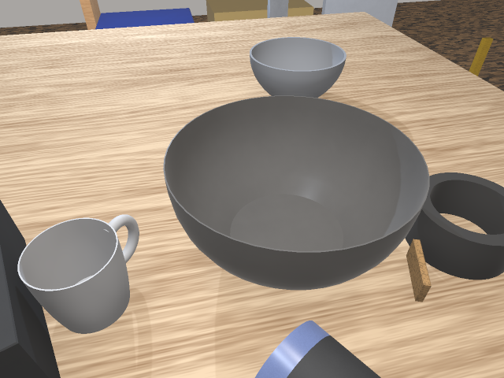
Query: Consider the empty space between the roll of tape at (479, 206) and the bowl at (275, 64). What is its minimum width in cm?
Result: about 23.2 cm
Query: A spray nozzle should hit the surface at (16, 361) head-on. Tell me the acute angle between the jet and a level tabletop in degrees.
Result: about 0 degrees
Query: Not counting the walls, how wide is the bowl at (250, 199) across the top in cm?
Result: about 21.8 cm
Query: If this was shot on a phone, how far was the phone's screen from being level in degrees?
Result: about 50 degrees
